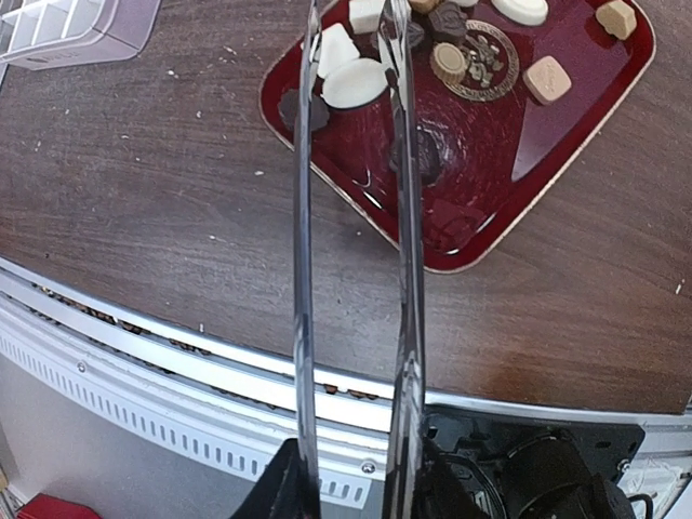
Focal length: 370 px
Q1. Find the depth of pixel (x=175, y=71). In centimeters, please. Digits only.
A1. 22.3

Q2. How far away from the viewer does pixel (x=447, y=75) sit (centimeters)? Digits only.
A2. 18.9

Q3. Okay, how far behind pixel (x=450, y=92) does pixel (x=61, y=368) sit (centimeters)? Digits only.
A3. 8.0

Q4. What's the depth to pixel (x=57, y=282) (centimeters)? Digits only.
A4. 26.9

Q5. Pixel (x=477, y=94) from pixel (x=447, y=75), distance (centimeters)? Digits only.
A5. 2.4

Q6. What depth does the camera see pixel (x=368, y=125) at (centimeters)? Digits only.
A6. 21.1

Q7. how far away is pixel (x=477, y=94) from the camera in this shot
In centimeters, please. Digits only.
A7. 19.9

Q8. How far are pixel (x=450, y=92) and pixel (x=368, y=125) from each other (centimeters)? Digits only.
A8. 5.5

